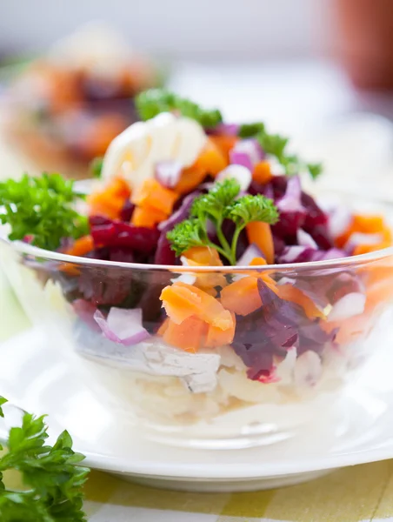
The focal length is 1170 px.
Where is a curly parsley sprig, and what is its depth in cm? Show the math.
Pixel: (216, 215)
Opposite edges: (169, 241), (270, 199)
Size in pixels = √((270 − 169)² + (241 − 199)²) = 109 px
Real size ≈ 3.0 cm
Distance = focal length × real size / size in pixels = 1170 × 3.0 / 109 = 32.2 cm
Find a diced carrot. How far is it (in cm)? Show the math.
Pixel: (194, 305)
Opposite edges: (161, 293), (232, 320)
Size in pixels = √((232 − 161)² + (320 − 293)²) = 76 px
Real size ≈ 2.0 cm
Distance = focal length × real size / size in pixels = 1170 × 2.0 / 76 = 30.8 cm
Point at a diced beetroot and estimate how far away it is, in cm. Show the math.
Pixel: (126, 237)
Opposite edges: (91, 232), (157, 240)
Size in pixels = √((157 − 91)² + (240 − 232)²) = 66 px
Real size ≈ 1.9 cm
Distance = focal length × real size / size in pixels = 1170 × 1.9 / 66 = 33.7 cm
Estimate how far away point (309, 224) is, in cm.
35.3
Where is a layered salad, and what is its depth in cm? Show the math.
Pixel: (77, 99)
Opposite edges: (25, 151), (128, 45)
Size in pixels = √((128 − 25)² + (151 − 45)²) = 148 px
Real size ≈ 8.5 cm
Distance = focal length × real size / size in pixels = 1170 × 8.5 / 148 = 67.2 cm
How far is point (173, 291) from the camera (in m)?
0.306
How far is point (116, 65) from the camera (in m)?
0.714
